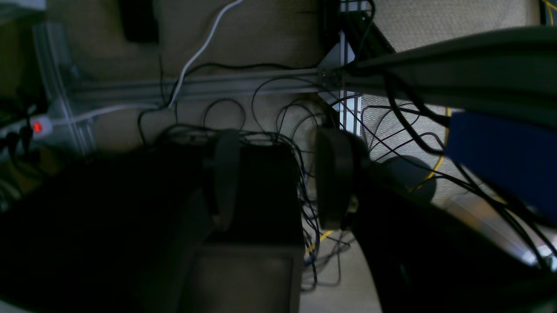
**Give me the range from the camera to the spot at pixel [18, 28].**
24.7 inches.

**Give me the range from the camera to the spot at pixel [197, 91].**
26.3 inches.

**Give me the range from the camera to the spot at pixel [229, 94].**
26.2 inches.

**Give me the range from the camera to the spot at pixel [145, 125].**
29.4 inches.

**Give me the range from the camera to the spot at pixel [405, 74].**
11.7 inches.

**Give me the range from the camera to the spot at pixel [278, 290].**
12.4 inches.

